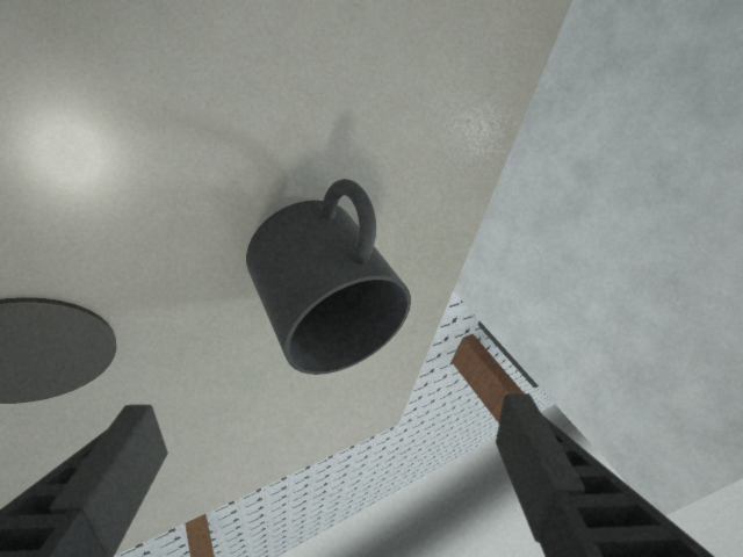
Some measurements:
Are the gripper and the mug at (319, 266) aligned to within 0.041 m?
Yes
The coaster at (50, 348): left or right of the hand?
Going by the photo, left.
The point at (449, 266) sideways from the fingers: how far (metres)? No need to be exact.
Probably 0.11 m to the right.
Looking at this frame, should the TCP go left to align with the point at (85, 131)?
Yes
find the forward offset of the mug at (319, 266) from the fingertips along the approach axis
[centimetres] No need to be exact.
13 cm from the fingertips.
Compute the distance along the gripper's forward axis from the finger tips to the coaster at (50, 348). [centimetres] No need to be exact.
The coaster at (50, 348): 14 cm.
